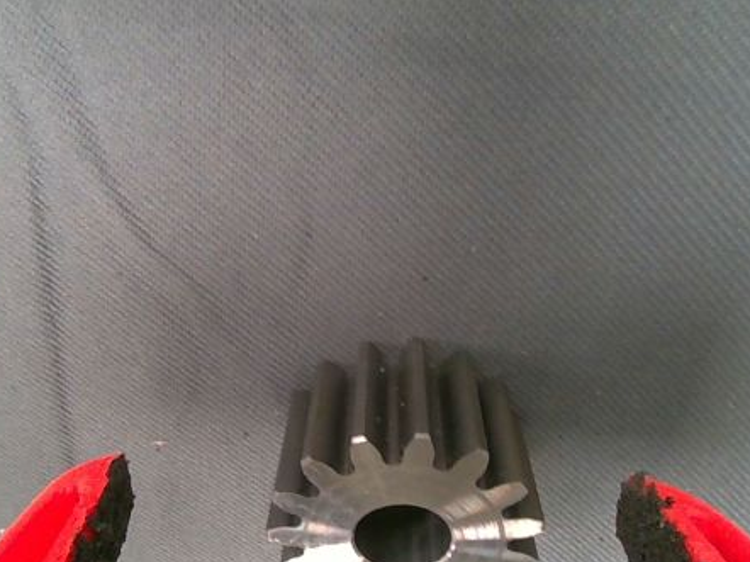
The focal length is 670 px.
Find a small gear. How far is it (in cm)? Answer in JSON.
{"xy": [399, 528], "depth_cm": 10.7}
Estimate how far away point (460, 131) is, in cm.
9.5
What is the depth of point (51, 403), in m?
0.128
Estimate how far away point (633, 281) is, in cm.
10.4
